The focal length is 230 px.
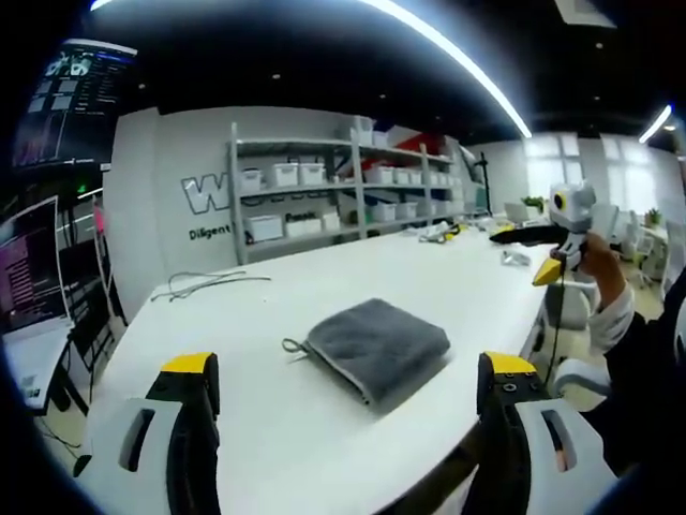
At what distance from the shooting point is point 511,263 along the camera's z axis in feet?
2.373

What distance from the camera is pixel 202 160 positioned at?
2.218 metres

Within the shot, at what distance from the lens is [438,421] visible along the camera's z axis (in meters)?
0.206

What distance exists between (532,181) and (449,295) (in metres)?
5.910

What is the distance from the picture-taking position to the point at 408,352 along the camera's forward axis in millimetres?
278

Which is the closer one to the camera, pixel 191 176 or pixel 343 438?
pixel 343 438

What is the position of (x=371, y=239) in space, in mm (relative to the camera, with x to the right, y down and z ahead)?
(170, -118, 1559)

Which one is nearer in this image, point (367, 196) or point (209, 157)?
point (209, 157)

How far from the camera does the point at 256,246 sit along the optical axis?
2.289 meters

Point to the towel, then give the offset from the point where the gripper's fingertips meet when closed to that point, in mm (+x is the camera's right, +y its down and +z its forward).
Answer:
(376,347), offset (44, 73, 171)

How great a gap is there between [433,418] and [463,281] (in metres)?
0.512

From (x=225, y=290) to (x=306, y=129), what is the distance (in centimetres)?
297.8

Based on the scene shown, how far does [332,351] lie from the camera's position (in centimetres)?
30.5

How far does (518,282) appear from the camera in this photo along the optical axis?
0.551 metres

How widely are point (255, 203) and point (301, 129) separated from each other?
1298mm

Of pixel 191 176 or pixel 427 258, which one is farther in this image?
pixel 191 176

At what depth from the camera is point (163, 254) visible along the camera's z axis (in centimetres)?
202.2

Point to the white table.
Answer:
(321,291)

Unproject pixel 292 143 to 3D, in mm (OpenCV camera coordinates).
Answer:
(-629, -1314, 2358)
